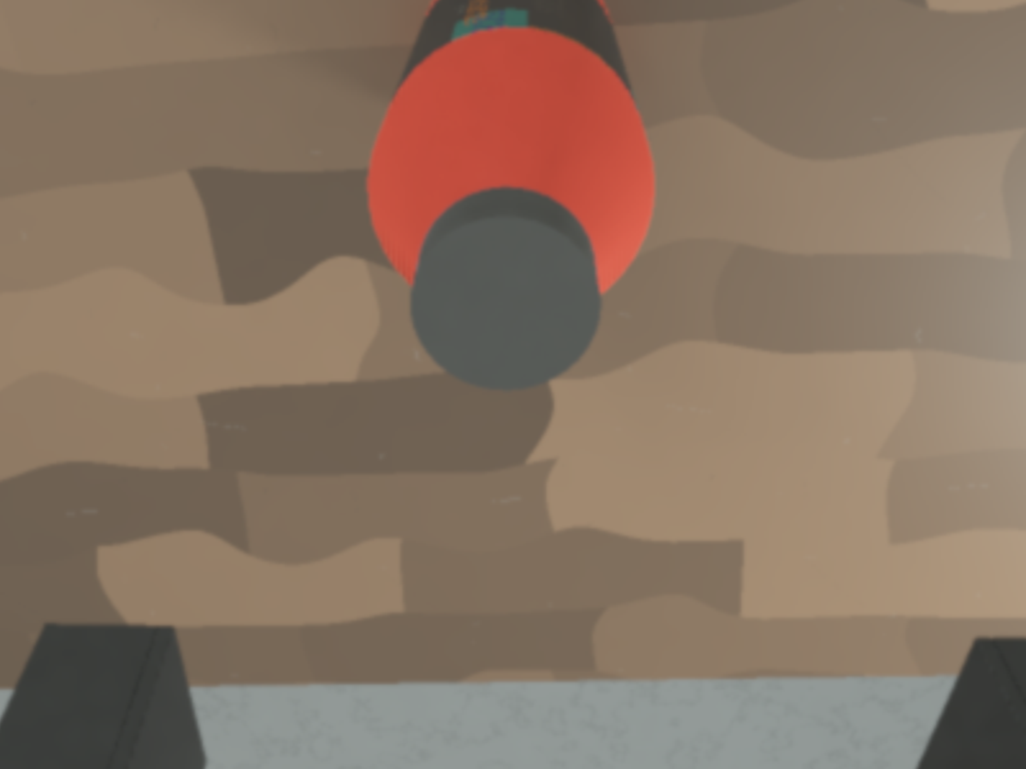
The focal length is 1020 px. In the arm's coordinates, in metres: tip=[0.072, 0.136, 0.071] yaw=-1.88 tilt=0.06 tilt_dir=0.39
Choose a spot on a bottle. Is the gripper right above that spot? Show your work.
Bottle: at (511, 147)
Where the gripper would land: (553, 351)
Error right in the picture ≈ -0.008 m
Error up in the picture ≈ 0.025 m
Picture right, in the arm's axes = (cos(yaw), sin(yaw)) = (cos(-1.88), sin(-1.88)) = (-0.304, -0.953)
Picture up, in the arm's axes = (-sin(yaw), cos(yaw)) = (0.953, -0.304)
Move = error right * picture right + error up * picture up = -0.008 * (-0.304, -0.953) + 0.025 * (0.953, -0.304) = (0.026, 0.000) m
New position = tip + move = (0.072, 0.136) + (0.026, 0.000) = (0.098, 0.136) m
Length of the move = sqrt(0.026^2 + 0.000^2) = 0.026 m
Lined up (within 0.02 m)? 0.026 >= 0.02, so no
